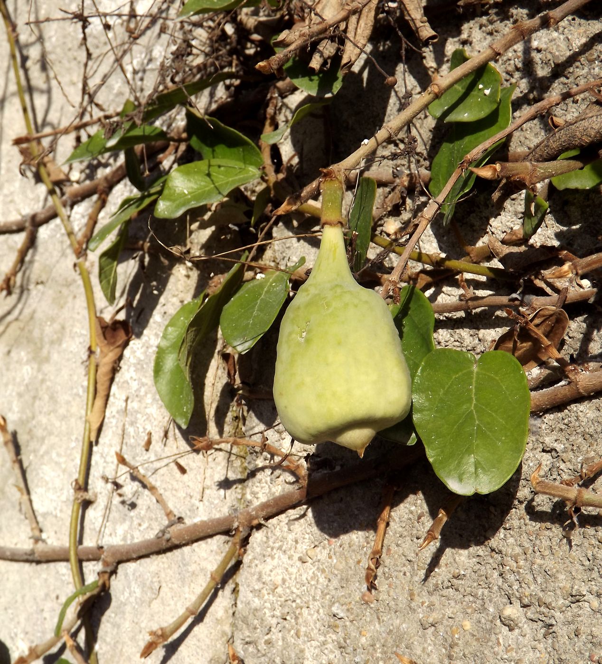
### How much distance separates the camera from the heart-shaped leaf at (472, 418)?
about 12 inches

### Give the depth of the green fig fruit at (339, 356) relative to the camera.
about 11 inches

### Estimate the distance from the camera to the dry stick at (199, 599).
about 14 inches

### How far does the glossy green leaf at (412, 348) lie from the point of view of this shot?
about 13 inches

### What's the depth to the green stem at (445, 261)?
about 14 inches

### Looking at this picture, how long is the glossy green leaf at (412, 348)?
about 2 inches

